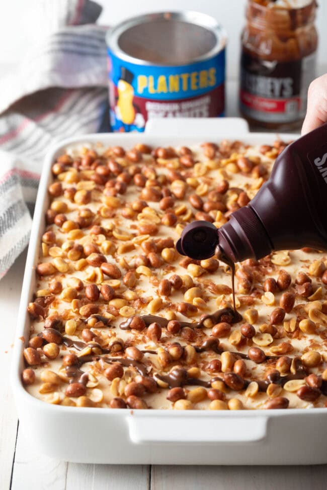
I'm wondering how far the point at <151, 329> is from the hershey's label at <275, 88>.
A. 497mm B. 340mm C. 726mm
B
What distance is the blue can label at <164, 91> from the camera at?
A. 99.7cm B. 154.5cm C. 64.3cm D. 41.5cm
A
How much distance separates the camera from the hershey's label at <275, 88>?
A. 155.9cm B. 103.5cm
B
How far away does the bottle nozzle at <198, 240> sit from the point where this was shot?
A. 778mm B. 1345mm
A
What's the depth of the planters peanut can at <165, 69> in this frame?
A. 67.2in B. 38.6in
B
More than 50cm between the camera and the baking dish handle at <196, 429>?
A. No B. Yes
B
